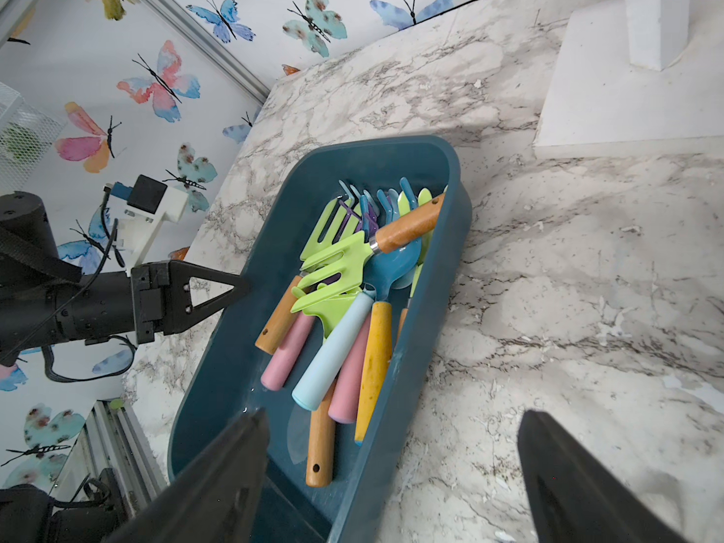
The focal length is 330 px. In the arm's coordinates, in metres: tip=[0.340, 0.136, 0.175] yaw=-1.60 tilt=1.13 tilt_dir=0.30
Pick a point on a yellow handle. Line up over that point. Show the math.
Yellow handle: at (379, 331)
Going straight down, the gripper lands at: (531, 455)
Offset right in the image ≈ -0.089 m
Offset up in the image ≈ 0.079 m
Image right, in the arm's axes = (cos(yaw), sin(yaw)) = (cos(-1.60), sin(-1.60)) = (-0.029, -1.000)
Image up, in the arm's axes = (-sin(yaw), cos(yaw)) = (1.000, -0.029)
Move = offset right * image right + offset up * image up = -0.089 * (-0.029, -1.000) + 0.079 * (1.000, -0.029) = (0.082, 0.087) m
Target = tip + move = (0.340, 0.136) + (0.082, 0.087) = (0.422, 0.223) m
Length of the move = sqrt(0.082^2 + 0.087^2) = 0.120 m
Lined up before the move (within 0.02 m)? 0.120 >= 0.02, so no
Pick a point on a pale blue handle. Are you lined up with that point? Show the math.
Pale blue handle: at (314, 384)
Going straight down, the gripper lands at: (531, 455)
Offset right in the image ≈ -0.147 m
Offset up in the image ≈ 0.046 m
Image right, in the arm's axes = (cos(yaw), sin(yaw)) = (cos(-1.60), sin(-1.60)) = (-0.029, -1.000)
Image up, in the arm's axes = (-sin(yaw), cos(yaw)) = (1.000, -0.029)
Move = offset right * image right + offset up * image up = -0.147 * (-0.029, -1.000) + 0.046 * (1.000, -0.029) = (0.050, 0.146) m
Target = tip + move = (0.340, 0.136) + (0.050, 0.146) = (0.390, 0.282) m
Length of the move = sqrt(0.050^2 + 0.146^2) = 0.154 m
Lined up (within 0.02 m)? 0.154 >= 0.02, so no
